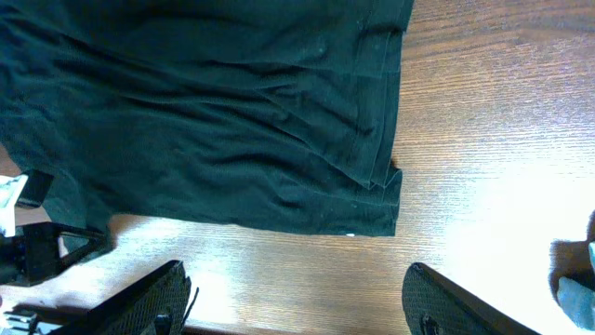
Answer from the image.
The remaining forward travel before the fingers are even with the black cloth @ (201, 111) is 9.6 in.
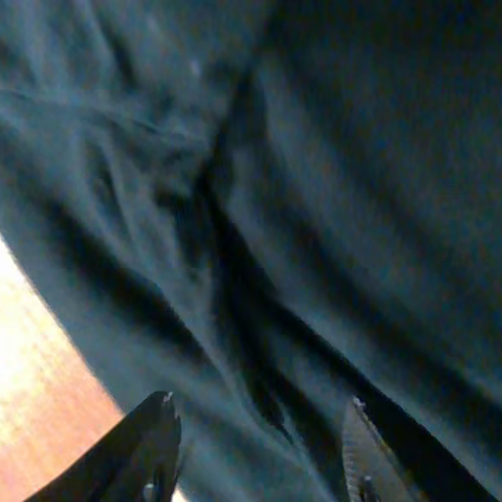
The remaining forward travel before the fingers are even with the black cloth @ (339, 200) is 1.5 in.
